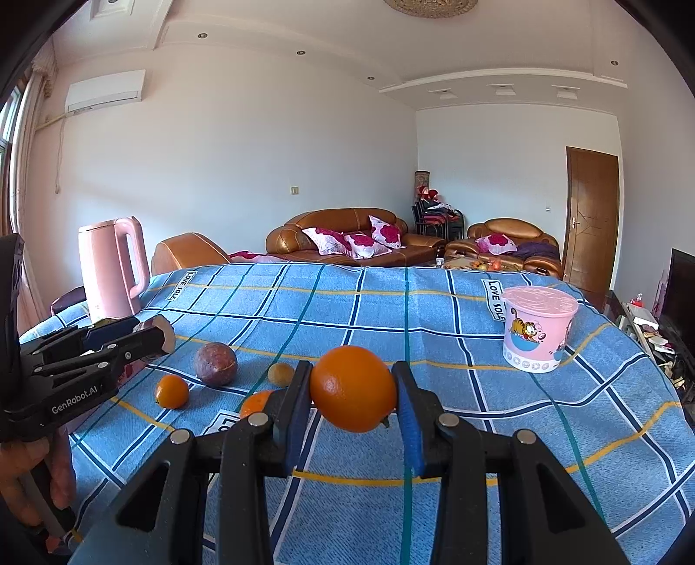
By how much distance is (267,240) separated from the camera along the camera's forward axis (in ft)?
8.63

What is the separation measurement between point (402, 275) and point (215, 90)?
280.6 cm

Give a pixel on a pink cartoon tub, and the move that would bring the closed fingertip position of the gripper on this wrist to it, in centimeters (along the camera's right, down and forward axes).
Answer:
(538,328), offset (20.6, -0.5, 11.1)

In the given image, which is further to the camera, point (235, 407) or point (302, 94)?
point (302, 94)

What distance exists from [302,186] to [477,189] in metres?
2.72

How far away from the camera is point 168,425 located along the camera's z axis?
0.19 metres

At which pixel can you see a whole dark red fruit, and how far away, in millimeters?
[215, 364], 242 millimeters

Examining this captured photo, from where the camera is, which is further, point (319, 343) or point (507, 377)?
point (319, 343)

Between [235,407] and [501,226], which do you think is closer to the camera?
[235,407]

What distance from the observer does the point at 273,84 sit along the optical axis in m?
2.15

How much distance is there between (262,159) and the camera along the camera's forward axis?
7.899 ft

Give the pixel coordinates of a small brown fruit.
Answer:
(281, 374)

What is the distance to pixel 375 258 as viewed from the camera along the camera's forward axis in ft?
8.53

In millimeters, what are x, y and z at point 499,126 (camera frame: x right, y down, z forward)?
(2335, -2703, 3041)

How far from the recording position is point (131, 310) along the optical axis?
0.43 metres

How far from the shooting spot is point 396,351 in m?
0.32

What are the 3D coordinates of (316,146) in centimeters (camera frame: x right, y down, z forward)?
(-40.9, -182.8, 280.5)

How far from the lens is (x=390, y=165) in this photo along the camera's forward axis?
3.75 m

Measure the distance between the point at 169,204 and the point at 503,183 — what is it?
4.32m

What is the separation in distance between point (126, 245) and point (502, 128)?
4624mm
